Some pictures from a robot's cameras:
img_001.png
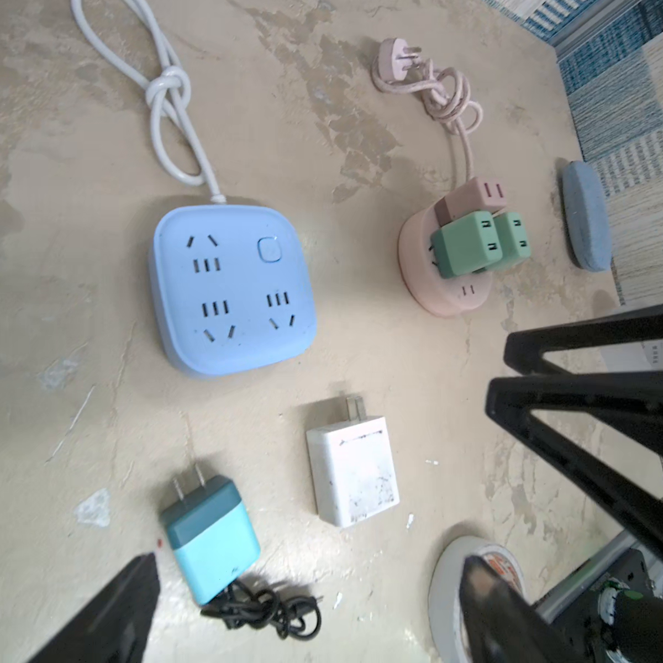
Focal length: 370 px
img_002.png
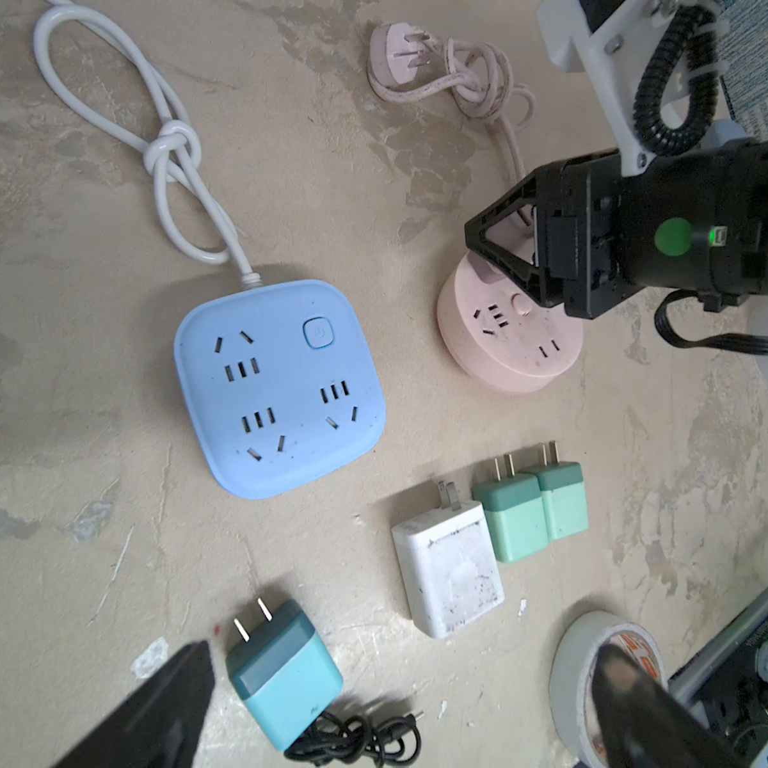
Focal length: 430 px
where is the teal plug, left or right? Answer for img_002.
Right
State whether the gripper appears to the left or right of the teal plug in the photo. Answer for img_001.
Right
